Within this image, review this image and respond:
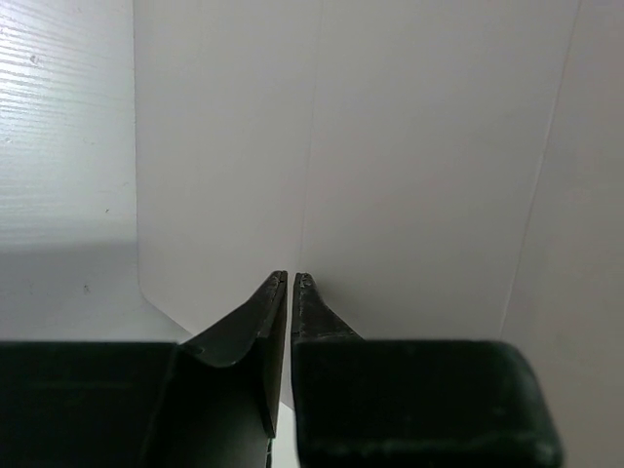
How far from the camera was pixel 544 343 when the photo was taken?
0.097 m

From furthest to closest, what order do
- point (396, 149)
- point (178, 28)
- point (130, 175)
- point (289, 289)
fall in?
1. point (130, 175)
2. point (178, 28)
3. point (289, 289)
4. point (396, 149)

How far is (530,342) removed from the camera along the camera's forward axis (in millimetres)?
100

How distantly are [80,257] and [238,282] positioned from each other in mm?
119

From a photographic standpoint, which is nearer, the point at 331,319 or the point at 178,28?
the point at 331,319

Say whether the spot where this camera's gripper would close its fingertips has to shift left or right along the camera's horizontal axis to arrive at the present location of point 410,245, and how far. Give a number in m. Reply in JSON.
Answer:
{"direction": "right", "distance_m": 0.039}

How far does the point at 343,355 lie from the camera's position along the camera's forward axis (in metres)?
0.034

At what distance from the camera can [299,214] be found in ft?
0.505

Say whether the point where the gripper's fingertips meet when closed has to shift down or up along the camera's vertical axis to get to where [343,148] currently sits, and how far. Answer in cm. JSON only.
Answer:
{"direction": "up", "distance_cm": 4.8}

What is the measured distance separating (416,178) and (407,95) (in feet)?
0.083

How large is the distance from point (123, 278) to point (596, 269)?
0.260m

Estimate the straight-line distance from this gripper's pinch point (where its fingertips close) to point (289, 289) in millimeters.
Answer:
10

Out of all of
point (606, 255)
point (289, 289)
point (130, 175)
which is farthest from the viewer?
point (130, 175)

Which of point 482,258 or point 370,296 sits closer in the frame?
point 482,258

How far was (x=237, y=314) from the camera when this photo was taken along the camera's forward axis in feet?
0.325

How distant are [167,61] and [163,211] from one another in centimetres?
8.5

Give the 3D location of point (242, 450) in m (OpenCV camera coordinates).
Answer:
(-0.011, 0.037, 0.065)

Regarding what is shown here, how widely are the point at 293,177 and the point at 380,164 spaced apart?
4.1cm

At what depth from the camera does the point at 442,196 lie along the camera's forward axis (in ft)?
0.365

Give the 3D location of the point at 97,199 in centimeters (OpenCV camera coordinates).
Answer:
(-13.0, -2.4, 23.8)

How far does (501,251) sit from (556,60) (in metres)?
0.047

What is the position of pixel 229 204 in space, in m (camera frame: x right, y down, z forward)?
(-0.036, -0.016, 0.186)

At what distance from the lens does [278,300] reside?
0.112 meters

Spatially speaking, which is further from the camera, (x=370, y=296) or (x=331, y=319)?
(x=370, y=296)

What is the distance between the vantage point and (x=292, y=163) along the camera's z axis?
0.153m

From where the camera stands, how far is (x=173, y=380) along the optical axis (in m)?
0.034

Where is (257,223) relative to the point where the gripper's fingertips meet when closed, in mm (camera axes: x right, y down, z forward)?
(-16, -23, 24)
